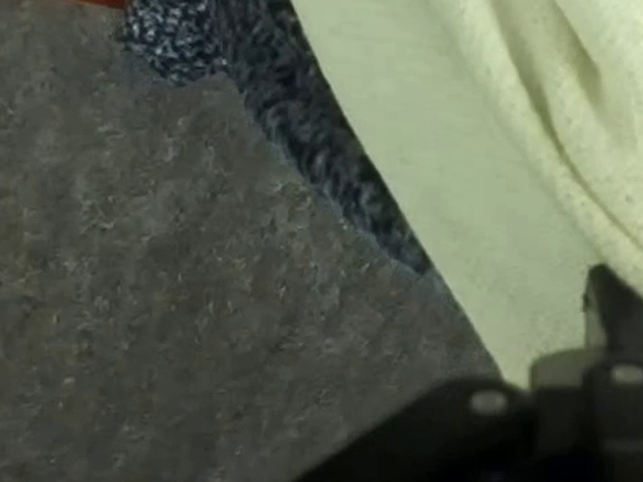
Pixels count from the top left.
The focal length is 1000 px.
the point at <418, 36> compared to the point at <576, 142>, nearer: point at <576, 142>
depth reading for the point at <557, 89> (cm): 19
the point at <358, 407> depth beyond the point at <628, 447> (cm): 192
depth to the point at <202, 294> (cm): 182
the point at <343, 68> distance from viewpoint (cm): 22
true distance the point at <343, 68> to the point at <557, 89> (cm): 6
